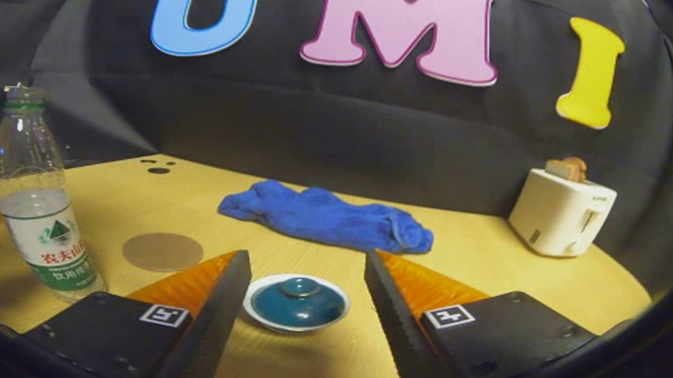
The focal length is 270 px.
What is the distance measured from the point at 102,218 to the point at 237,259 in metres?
0.288

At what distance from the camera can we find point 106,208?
273 millimetres

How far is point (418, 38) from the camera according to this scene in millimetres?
380

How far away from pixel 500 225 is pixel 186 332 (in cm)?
60.2

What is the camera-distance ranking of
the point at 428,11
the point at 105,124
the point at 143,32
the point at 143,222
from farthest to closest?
1. the point at 105,124
2. the point at 143,32
3. the point at 428,11
4. the point at 143,222

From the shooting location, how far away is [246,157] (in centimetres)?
55.4

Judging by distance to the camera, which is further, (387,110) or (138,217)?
(387,110)

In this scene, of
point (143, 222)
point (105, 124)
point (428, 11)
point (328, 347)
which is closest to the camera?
point (328, 347)

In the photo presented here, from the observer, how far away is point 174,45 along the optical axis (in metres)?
0.430

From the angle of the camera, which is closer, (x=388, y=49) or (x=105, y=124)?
(x=388, y=49)

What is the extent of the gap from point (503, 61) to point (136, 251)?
68.1cm

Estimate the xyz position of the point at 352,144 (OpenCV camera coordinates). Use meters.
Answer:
(0.032, -0.096, 0.502)

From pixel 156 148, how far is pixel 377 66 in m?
0.605

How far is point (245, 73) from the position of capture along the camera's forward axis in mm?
456

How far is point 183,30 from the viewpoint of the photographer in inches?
16.14

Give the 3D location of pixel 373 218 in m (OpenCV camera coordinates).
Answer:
(0.058, 0.053, 0.408)

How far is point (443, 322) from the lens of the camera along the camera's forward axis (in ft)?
0.236

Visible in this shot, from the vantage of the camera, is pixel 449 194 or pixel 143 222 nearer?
pixel 143 222

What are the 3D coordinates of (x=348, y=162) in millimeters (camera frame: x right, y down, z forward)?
(24, -60, 522)

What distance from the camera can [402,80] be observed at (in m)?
0.426

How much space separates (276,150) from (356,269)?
0.338 metres

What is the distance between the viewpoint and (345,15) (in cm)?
37.4

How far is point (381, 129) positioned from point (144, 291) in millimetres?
465
